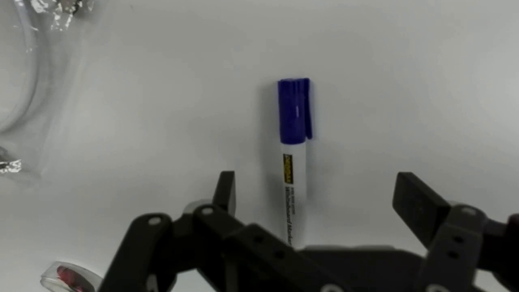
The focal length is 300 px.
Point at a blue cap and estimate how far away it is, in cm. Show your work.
Position in the image: (292, 87)
Endpoints: (293, 79), (296, 143)
Size in the image = √((296 − 293)² + (143 − 79)²) = 64 px
Physical size ≈ 3.8 cm
Distance = focal length × physical size / size in the image = 300 × 3.8 / 64 = 17.8 cm
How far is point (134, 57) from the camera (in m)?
0.184
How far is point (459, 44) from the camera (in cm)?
16.6
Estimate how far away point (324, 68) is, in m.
0.176
